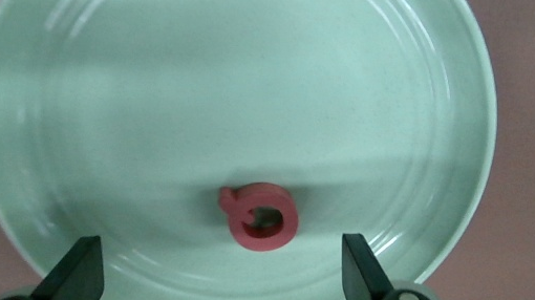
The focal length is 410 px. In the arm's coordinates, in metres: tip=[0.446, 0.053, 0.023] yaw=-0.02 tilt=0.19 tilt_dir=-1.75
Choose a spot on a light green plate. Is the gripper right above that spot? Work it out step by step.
Light green plate: pixel (217, 29)
Going straight down, the gripper lands at: (225, 218)
Gap right in the image ≈ -0.002 m
Gap up in the image ≈ 0.082 m
Image right, in the arm's axes = (cos(yaw), sin(yaw)) = (cos(-0.02), sin(-0.02)) = (1.000, -0.020)
Image up, in the arm's axes = (-sin(yaw), cos(yaw)) = (0.020, 1.000)
Move = gap right * image right + gap up * image up = -0.002 * (1.000, -0.020) + 0.082 * (0.020, 1.000) = (0.000, 0.082) m
New position = tip + move = (0.446, 0.053) + (0.000, 0.082) = (0.446, 0.135) m
Distance to move = sqrt(0.000^2 + 0.082^2) = 0.082 m
Lined up (within 0.02 m)? 0.082 >= 0.02, so no
